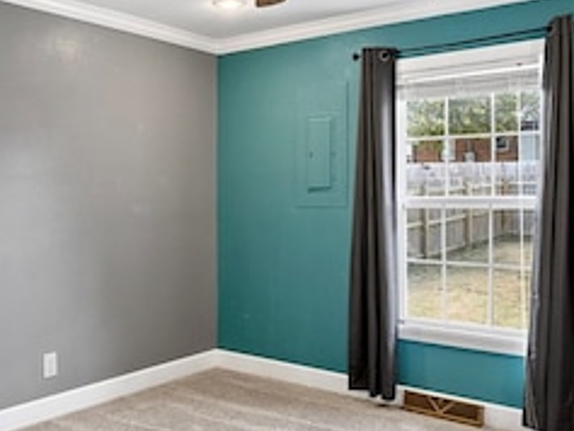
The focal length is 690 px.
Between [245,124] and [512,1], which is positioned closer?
[512,1]

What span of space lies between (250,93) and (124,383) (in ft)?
7.12

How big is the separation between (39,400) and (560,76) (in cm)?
330

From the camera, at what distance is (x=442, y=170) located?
14.0ft

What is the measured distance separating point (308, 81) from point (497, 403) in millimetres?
2289

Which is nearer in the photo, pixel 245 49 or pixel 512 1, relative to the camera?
pixel 512 1

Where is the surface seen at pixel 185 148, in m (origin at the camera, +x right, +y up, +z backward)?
(-0.74, 0.48, -4.81)

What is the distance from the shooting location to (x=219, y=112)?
507 centimetres

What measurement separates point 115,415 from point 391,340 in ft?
5.56

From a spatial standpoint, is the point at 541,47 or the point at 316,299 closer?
the point at 541,47

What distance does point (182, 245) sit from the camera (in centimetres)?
480

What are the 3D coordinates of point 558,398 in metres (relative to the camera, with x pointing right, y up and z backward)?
(1.34, -0.91, -3.61)

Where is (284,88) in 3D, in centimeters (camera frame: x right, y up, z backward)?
(-4, 88, -472)

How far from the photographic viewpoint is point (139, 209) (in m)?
4.46

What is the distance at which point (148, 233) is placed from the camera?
454 cm

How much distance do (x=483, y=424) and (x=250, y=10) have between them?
276cm

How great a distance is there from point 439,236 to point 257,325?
1438 millimetres

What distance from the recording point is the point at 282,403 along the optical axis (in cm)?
424

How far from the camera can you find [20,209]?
12.2ft

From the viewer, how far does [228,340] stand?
198 inches

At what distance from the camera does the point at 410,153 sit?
14.4 feet
